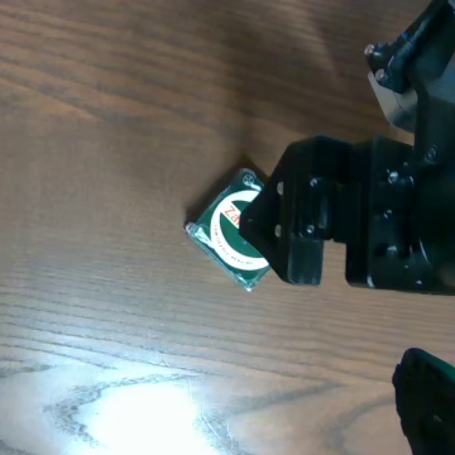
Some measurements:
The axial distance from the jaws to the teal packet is seven inches.
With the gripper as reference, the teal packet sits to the right.
